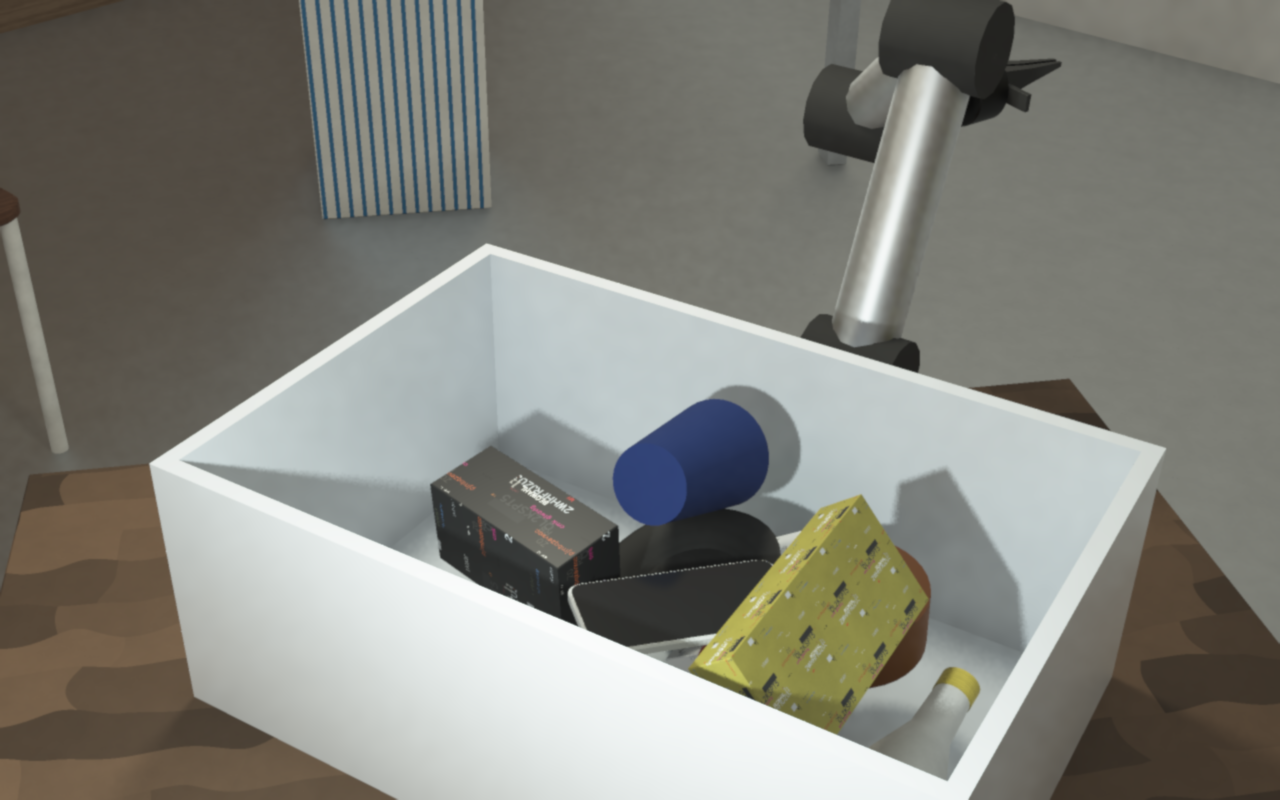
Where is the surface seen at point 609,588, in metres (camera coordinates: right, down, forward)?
(-0.021, 0.129, 1.063)

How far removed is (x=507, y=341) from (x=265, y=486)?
0.297m

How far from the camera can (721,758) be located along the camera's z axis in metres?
0.909

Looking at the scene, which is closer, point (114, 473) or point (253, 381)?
point (114, 473)

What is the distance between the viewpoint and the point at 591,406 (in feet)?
4.520

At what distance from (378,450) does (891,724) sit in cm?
47.2

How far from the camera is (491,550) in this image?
112.6 cm

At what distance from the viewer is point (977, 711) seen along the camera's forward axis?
1.194m

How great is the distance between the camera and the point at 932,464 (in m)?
1.212

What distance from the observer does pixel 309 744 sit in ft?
3.755

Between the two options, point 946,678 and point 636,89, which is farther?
point 636,89

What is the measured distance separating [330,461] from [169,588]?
0.198 meters

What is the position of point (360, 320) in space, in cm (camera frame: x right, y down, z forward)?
(-54.3, -15.4, 301.3)

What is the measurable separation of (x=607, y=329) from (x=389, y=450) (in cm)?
21.1

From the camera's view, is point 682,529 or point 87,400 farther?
point 87,400

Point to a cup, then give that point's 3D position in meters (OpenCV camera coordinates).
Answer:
[693, 464], at (0.038, 0.046, 1.109)

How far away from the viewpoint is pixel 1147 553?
1367 mm

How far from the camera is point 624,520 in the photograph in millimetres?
1393
